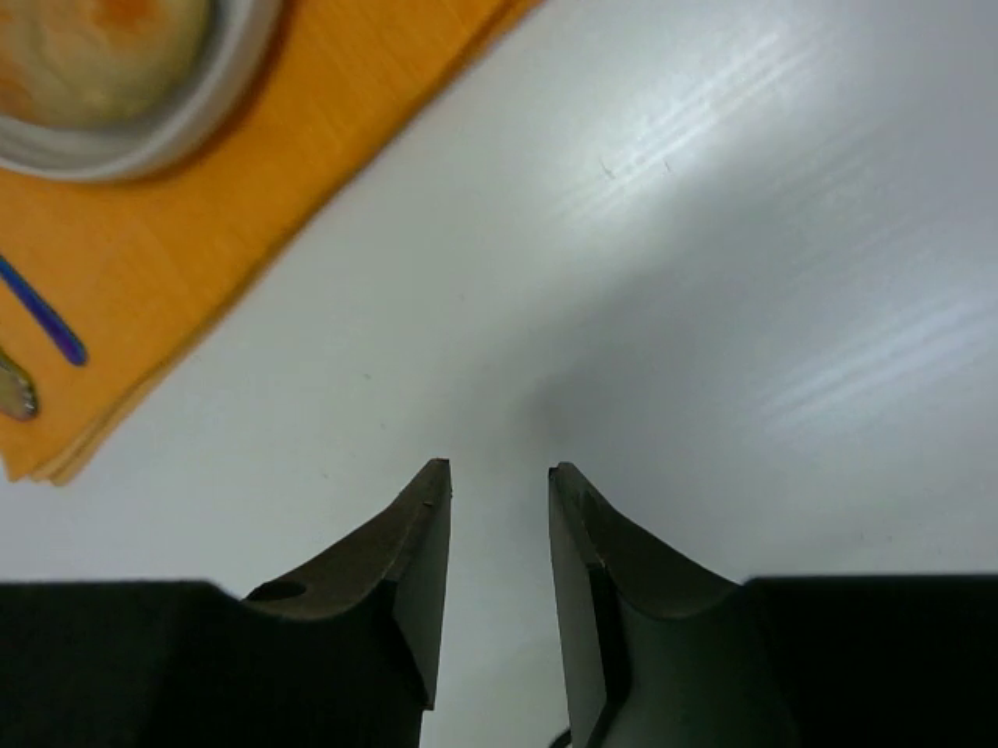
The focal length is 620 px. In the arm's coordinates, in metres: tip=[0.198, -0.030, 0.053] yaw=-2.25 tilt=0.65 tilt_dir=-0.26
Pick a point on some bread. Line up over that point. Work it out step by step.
Bread: at (84, 63)
Spot straight below the gripper: (560, 391)
Offset right in the image ≈ -0.134 m
Offset up in the image ≈ 0.104 m
Image right, in the arm's axes = (cos(yaw), sin(yaw)) = (cos(-2.25), sin(-2.25)) = (-0.628, -0.778)
Image up, in the arm's axes = (-sin(yaw), cos(yaw)) = (0.778, -0.628)
Move = offset right * image right + offset up * image up = -0.134 * (-0.628, -0.778) + 0.104 * (0.778, -0.628) = (0.165, 0.039) m
New position = tip + move = (0.198, -0.030) + (0.165, 0.039) = (0.363, 0.009) m
Length of the move = sqrt(0.165^2 + 0.039^2) = 0.170 m
Already lined up (within 0.02 m)? 0.170 >= 0.02, so no
